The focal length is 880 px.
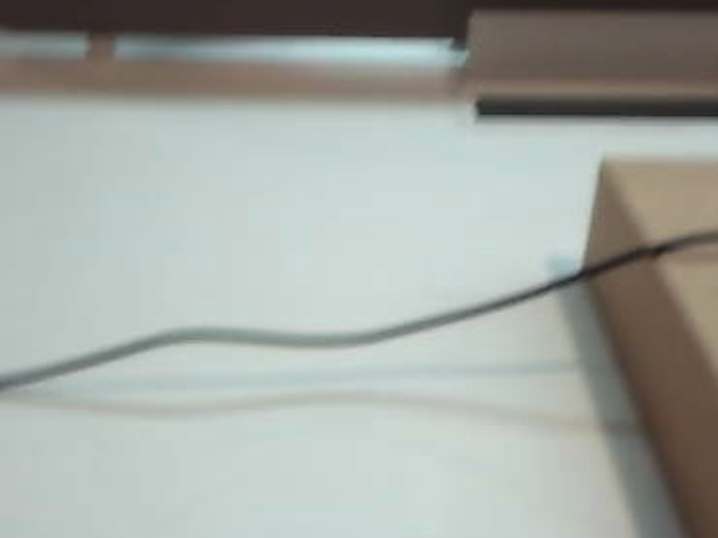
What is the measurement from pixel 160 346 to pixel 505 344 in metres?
0.161

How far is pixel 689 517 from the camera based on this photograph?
0.313 meters

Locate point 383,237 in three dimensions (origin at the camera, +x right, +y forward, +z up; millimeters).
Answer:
(14, 503, 18)

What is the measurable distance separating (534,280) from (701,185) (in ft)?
0.316

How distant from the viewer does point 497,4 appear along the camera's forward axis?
0.743m

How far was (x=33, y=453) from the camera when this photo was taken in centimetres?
34.6

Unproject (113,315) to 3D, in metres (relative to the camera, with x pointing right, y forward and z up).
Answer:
(-0.120, 0.429, -0.023)

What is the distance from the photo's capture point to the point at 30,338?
412 millimetres

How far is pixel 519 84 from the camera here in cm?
73.3

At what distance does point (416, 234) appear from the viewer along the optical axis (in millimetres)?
506

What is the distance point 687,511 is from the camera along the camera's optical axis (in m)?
0.315

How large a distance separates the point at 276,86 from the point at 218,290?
0.320 metres

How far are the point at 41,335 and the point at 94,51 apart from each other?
435 mm

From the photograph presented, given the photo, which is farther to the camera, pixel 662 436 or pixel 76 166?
pixel 76 166

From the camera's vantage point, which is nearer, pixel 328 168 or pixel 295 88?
pixel 328 168

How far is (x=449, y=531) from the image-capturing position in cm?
31.4
